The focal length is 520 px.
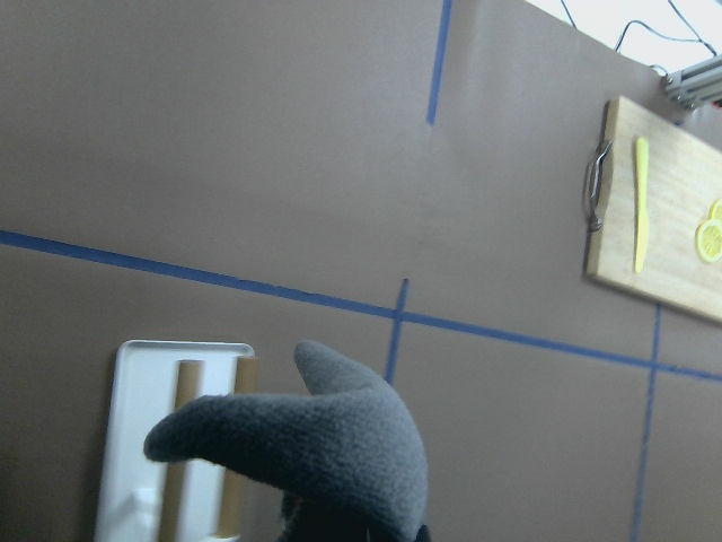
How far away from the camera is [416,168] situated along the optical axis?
1.795 feet

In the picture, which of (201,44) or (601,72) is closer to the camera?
(201,44)

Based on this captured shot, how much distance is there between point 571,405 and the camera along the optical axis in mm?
628

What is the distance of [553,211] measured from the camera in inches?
24.81

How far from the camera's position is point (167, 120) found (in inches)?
17.30

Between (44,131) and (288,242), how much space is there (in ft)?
0.685

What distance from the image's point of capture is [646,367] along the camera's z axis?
69.1cm

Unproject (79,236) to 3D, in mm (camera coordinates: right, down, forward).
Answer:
(-218, -29, 406)

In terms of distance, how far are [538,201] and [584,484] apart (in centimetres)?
34.5

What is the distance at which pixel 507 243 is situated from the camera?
596 millimetres

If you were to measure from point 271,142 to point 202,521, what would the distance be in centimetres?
33.1

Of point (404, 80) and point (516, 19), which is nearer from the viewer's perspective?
point (404, 80)

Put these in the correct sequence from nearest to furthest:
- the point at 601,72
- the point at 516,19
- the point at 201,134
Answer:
the point at 201,134, the point at 516,19, the point at 601,72

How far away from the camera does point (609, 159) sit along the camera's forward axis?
66.3 cm

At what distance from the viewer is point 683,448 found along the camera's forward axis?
717 mm

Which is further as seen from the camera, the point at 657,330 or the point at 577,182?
the point at 657,330

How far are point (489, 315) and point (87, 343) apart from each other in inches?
15.48

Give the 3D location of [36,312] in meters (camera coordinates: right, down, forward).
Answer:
(-0.242, 0.028, 0.391)

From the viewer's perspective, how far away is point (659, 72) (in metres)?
0.729

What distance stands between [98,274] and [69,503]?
0.568 feet

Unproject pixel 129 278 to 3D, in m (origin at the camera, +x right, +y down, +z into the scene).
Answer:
(-0.186, 0.003, 0.420)

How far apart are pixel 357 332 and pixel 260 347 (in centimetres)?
9.6

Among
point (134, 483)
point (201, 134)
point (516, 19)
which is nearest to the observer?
point (134, 483)
